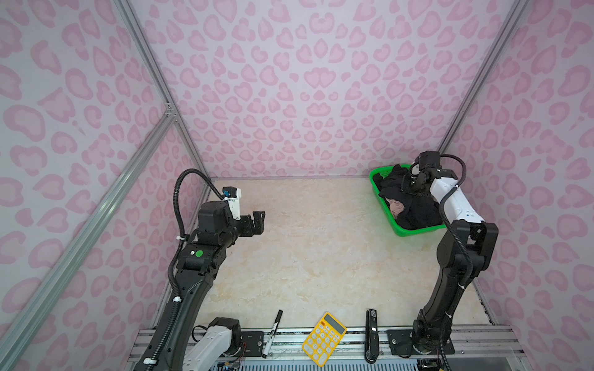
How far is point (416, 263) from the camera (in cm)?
93.2
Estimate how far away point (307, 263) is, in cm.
93.1
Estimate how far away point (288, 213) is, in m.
1.088
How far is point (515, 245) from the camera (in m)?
0.763
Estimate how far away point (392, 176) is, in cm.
109.3
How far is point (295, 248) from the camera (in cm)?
97.4
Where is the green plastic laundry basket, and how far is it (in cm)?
(383, 172), 114.3 cm
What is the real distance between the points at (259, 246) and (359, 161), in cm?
64.9
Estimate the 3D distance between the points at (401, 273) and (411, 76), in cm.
76.0
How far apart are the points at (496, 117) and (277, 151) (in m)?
0.880
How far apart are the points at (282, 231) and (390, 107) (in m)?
0.705
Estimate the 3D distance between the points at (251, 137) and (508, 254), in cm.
110.2
